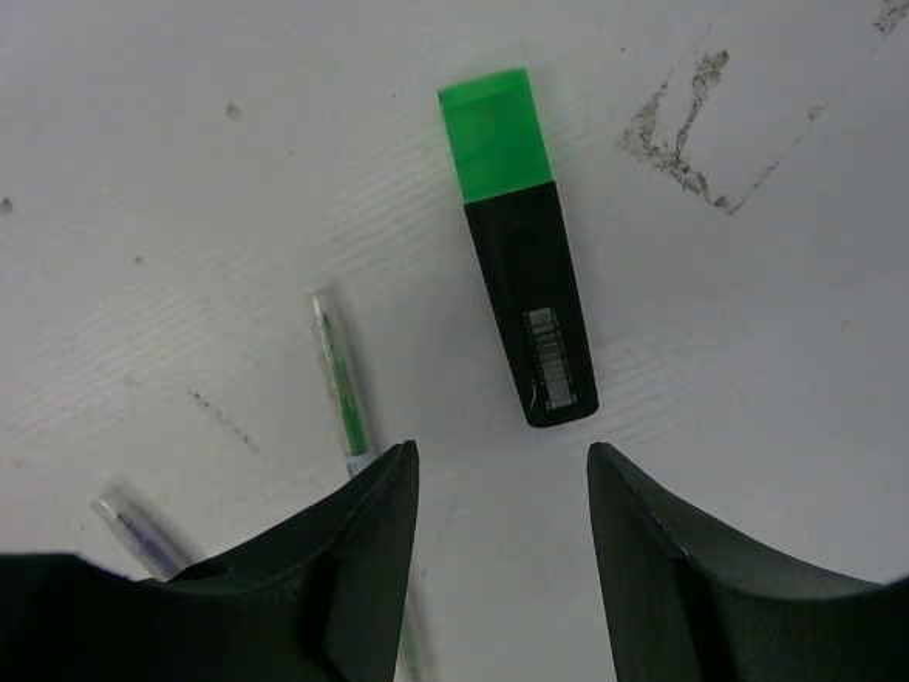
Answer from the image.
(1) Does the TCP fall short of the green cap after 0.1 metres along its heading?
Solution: No.
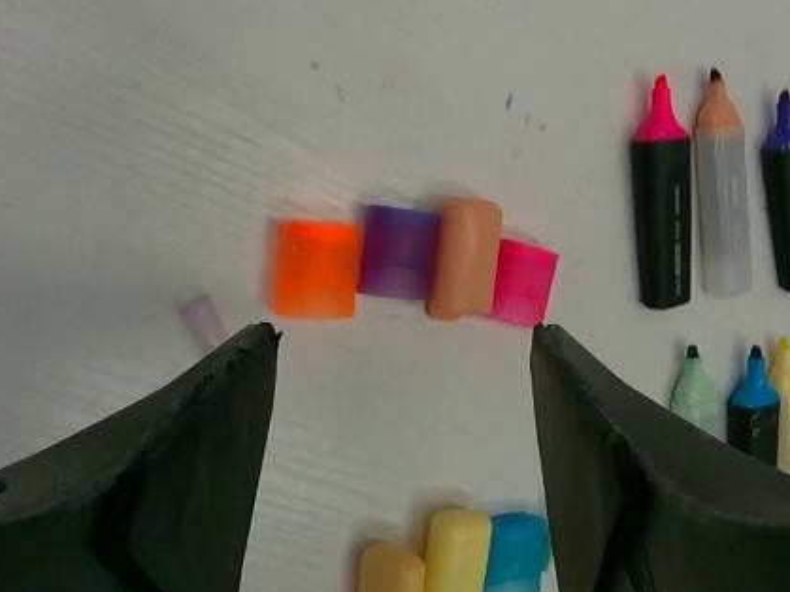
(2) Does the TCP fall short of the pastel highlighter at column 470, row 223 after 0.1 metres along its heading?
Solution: No.
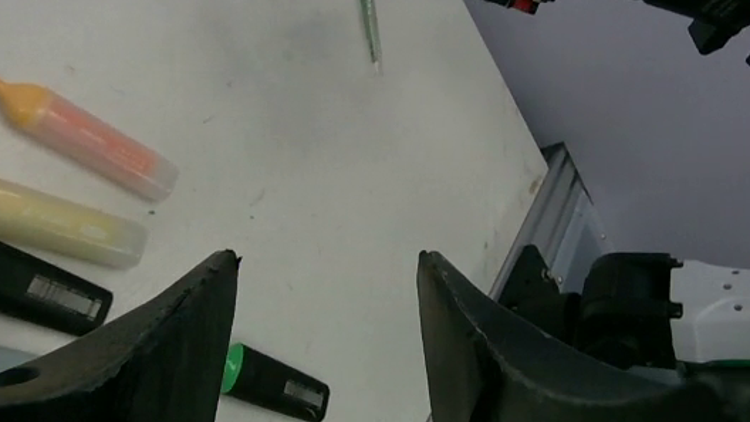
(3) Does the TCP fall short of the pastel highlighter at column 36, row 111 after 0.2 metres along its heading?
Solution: No.
